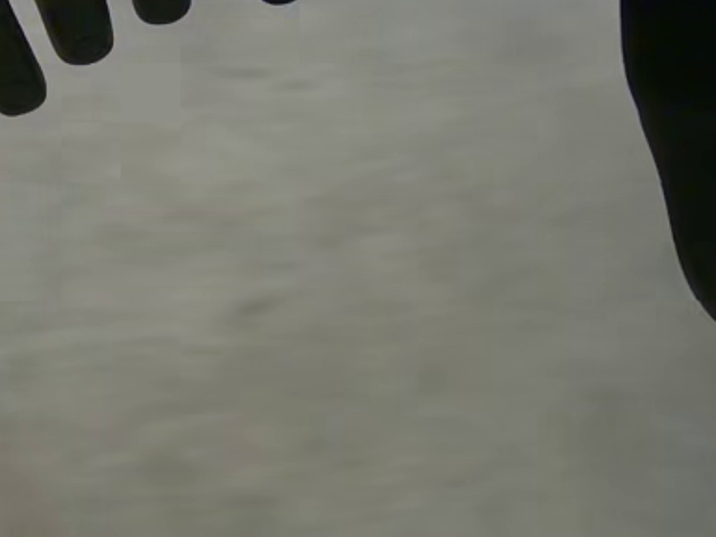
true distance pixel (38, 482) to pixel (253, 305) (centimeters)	26.3
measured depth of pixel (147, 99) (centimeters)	78.5
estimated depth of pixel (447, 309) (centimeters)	85.4
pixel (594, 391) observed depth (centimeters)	90.7
